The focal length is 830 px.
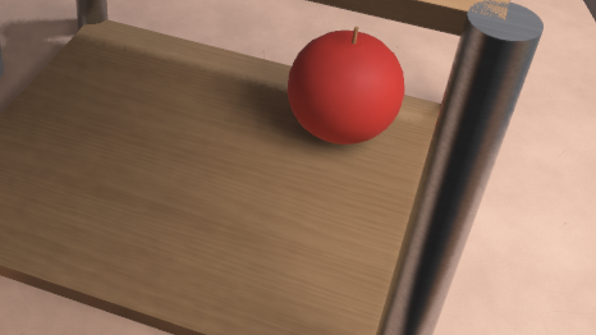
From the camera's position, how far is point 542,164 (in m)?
0.521

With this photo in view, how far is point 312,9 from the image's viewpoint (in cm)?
62.7

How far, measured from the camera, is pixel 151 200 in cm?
45.0

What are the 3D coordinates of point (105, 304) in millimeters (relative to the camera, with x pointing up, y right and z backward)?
(-67, -94, -399)

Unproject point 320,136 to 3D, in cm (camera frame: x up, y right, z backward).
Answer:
(1.8, 1.3, -48.2)

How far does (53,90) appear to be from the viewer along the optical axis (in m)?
0.510

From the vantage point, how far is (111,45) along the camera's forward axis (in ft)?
1.811

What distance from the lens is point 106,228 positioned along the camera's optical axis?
43.1 cm

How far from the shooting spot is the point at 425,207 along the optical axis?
288 mm

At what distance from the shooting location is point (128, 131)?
1.606ft

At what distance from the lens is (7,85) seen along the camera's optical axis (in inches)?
20.59

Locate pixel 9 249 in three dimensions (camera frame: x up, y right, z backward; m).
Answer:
(-0.042, -0.147, -0.412)
